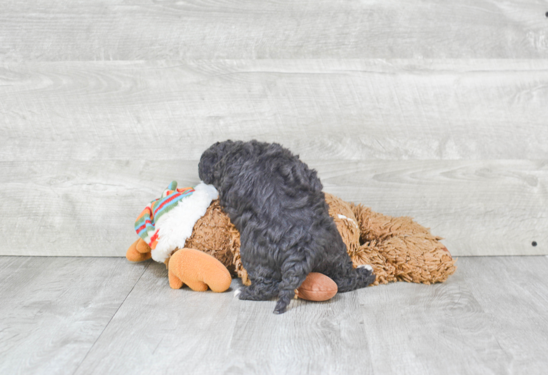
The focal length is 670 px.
Q1. Can you tell how far the stuffed animal toy at pixel x=222, y=243 is from the camera? Answer in a sentence.
A1. Measured from the camera, the stuffed animal toy at pixel x=222, y=243 is 96.6 cm away.

Q2. The striped knit hat closer than 40 cm to the lens? Write 1 for yes and 0 for no.
A2. 0

Q3. I'd like to know which is nearer the camera: the point at x=408, y=166 or the black puppy at pixel x=279, y=219. Answer in a sentence.
A3. Of the point at x=408, y=166 and the black puppy at pixel x=279, y=219, the lower depth value goes to the black puppy at pixel x=279, y=219.

Q4. Tell me the distance from the viewpoint to the point at x=420, y=265. Answer in a sentence.
A4. Measured from the camera, the point at x=420, y=265 is 96.5 cm away.

Q5. The point at x=131, y=92 — depth? Answer in a sentence.
A5. The point at x=131, y=92 has a depth from the camera of 105.3 cm.

